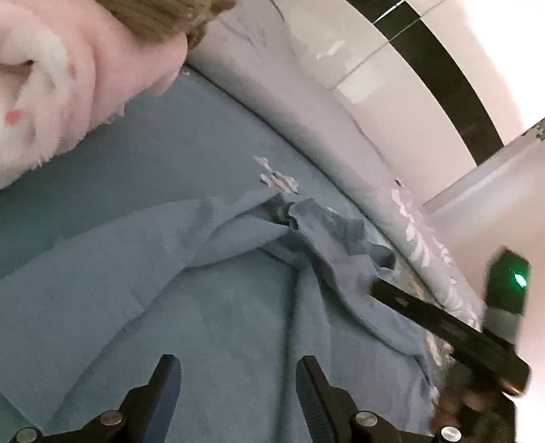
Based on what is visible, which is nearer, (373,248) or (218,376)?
(218,376)

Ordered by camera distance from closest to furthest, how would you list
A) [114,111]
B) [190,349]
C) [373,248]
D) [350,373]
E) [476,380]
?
[114,111], [190,349], [476,380], [350,373], [373,248]

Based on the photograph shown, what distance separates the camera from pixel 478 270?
7.759 feet

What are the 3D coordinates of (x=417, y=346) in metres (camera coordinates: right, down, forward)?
(0.236, 0.182, 0.395)

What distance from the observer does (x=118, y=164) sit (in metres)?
0.220

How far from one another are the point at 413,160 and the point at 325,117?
137.4 cm

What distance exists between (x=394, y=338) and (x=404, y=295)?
0.485ft

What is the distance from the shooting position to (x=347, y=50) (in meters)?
1.525

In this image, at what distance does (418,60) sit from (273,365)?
4.343 m

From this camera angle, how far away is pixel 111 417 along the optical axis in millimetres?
60

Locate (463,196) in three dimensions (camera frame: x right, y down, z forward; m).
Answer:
(2.365, -0.424, 3.124)

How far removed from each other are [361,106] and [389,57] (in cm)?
38.8

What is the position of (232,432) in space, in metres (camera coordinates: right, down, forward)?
(-0.022, 0.128, 0.146)

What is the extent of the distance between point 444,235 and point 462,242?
0.933 ft

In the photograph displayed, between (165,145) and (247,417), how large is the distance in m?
0.258

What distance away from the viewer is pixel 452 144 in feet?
5.610

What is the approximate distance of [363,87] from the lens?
1.636 m

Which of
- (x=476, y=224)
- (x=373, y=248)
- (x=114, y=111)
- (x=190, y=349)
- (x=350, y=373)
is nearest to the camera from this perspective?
(x=114, y=111)

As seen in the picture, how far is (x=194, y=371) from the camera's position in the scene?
157mm

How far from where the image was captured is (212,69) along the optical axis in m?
0.482

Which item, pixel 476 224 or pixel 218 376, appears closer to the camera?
pixel 218 376

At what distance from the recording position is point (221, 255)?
229mm
